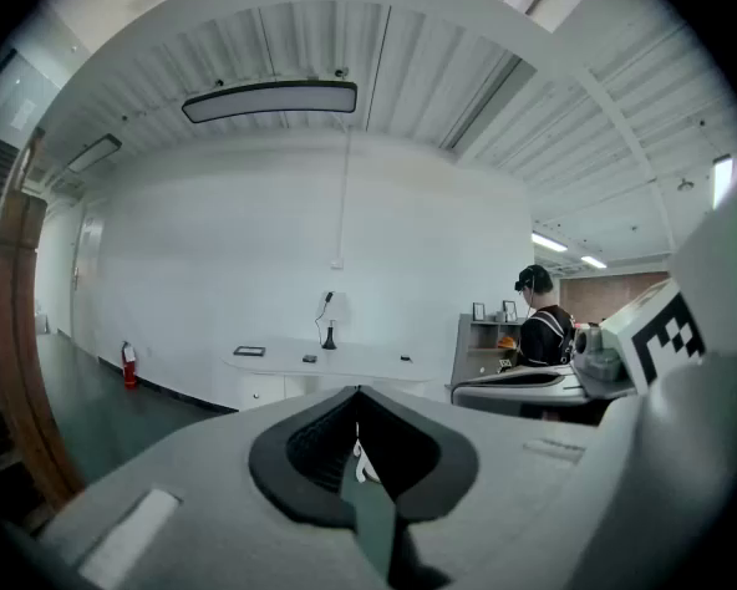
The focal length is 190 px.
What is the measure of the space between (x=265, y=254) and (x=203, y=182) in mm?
1006

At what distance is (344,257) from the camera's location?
1359mm

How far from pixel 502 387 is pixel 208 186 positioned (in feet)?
6.940

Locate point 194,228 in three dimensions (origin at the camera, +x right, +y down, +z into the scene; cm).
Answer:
(-145.7, -56.6, 118.3)

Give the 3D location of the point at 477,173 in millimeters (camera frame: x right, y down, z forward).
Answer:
(1105, -1219, 1561)

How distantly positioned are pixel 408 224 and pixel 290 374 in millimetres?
1316

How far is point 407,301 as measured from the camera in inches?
55.96

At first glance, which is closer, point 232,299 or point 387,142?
point 232,299

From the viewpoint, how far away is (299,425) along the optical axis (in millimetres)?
63

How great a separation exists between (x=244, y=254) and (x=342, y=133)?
1354mm

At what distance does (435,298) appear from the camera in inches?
57.31

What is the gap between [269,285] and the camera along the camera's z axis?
1.278 m

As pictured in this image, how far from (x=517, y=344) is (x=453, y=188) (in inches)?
60.04

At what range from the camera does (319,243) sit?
1.335 meters

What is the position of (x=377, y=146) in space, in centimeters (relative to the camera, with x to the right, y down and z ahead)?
(9.3, -132.0, 141.4)

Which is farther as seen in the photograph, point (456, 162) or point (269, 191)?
point (456, 162)

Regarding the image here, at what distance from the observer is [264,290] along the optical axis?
1272 mm

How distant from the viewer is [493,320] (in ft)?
5.051

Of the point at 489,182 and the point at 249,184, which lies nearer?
the point at 249,184

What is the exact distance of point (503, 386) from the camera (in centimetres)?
11.5

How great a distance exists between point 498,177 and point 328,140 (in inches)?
69.69
